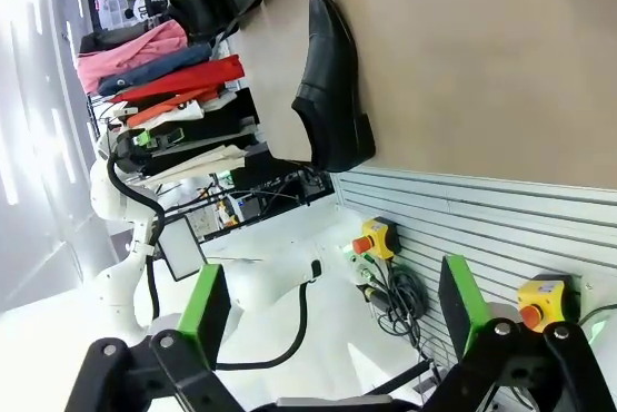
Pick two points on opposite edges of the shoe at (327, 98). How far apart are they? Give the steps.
Physical span ~ 26.4 cm
Opposite edges: (309, 0), (341, 170)
Span in pixels = sqrt((341 - 309)**2 + (170 - 0)**2) = 173 px
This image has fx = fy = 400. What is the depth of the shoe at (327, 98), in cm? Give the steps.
Distance from the camera = focal length * physical span / span in pixels = 400 * 26.4 / 173 = 61.0 cm
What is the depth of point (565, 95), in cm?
30.2
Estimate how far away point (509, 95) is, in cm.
35.9
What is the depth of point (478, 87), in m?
0.39
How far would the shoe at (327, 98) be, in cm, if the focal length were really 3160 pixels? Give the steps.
Distance from the camera = focal length * physical span / span in pixels = 3160 * 26.4 / 173 = 482.2 cm
